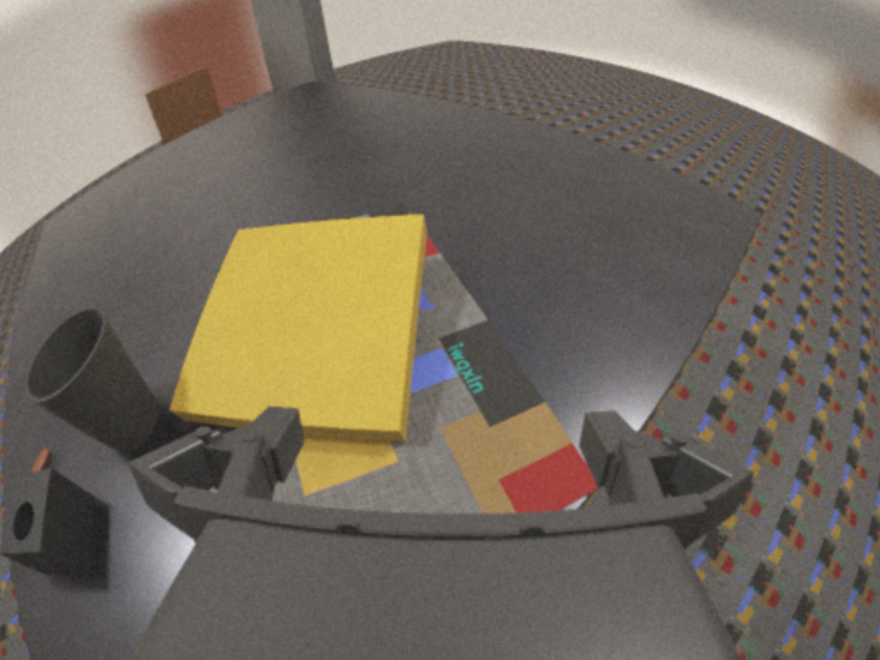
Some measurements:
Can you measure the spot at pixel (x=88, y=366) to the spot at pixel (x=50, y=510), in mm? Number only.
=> 115
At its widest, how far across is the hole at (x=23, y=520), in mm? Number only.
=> 32
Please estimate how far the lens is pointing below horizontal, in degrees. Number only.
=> 48
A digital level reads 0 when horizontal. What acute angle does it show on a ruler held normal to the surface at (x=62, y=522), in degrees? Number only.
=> 0
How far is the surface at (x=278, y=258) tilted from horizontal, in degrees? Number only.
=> 11
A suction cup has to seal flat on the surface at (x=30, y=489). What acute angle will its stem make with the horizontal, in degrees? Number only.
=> 90
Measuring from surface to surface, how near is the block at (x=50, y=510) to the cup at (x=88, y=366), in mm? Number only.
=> 37
